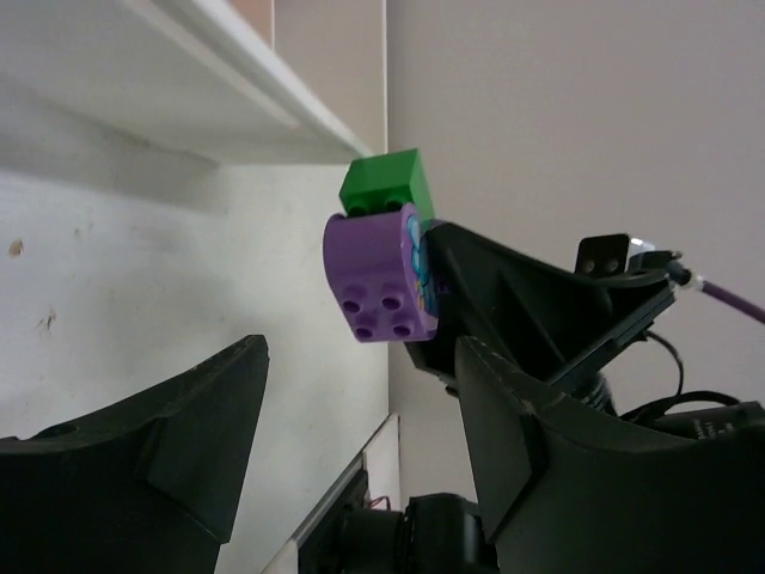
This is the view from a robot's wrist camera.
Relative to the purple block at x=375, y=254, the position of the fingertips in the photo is lower.
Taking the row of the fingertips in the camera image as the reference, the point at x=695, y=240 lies above it.
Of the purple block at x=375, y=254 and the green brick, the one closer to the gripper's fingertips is the purple block.
